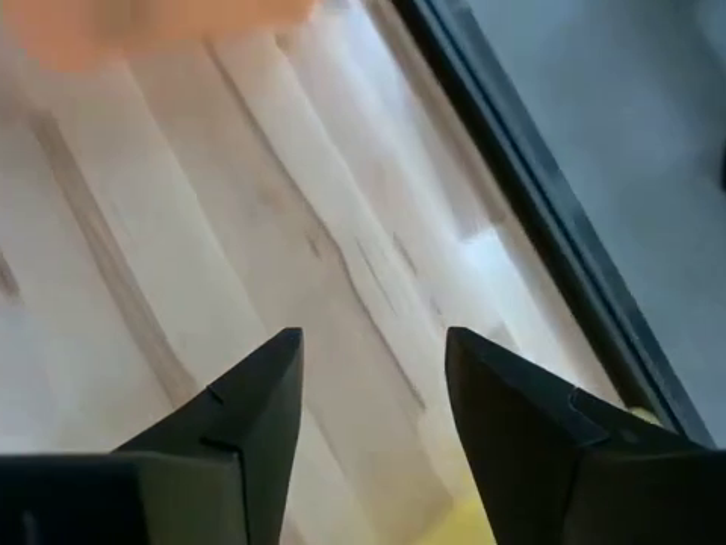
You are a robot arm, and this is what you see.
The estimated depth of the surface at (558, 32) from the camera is 191.4cm.
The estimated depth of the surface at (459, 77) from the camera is 33.0cm.
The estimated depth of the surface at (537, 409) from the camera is 7.1cm.
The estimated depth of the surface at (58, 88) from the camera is 23.6cm.
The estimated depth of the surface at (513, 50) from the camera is 178.3cm.
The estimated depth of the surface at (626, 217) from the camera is 176.5cm.
